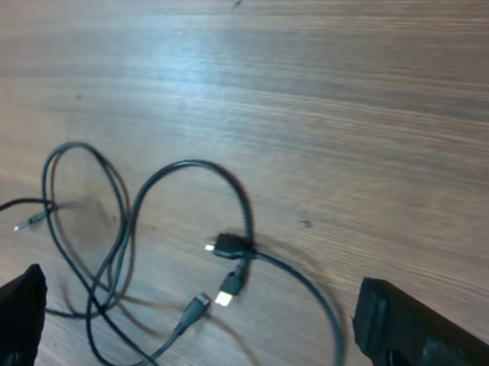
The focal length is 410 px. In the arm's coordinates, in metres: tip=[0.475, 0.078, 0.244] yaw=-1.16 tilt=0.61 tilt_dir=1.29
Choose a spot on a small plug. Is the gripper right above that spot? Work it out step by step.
Small plug: at (198, 306)
Spot straight below the gripper: (361, 180)
Error right in the image ≈ -0.148 m
Error up in the image ≈ -0.136 m
Image right, in the arm's axes = (cos(yaw), sin(yaw)) = (cos(-1.16), sin(-1.16)) = (0.399, -0.917)
Image up, in the arm's axes = (-sin(yaw), cos(yaw)) = (0.917, 0.399)
Move = error right · image right + error up · image up = -0.148 · (0.399, -0.917) + (-0.136) · (0.917, 0.399) = (-0.184, 0.081) m
Target = tip + move = (0.475, 0.078) + (-0.184, 0.081) = (0.291, 0.159) m
Length of the move = √((-0.184)² + 0.081²) = 0.201 m
Lined up (within 0.02 m)? 0.201 ≥ 0.02, so no
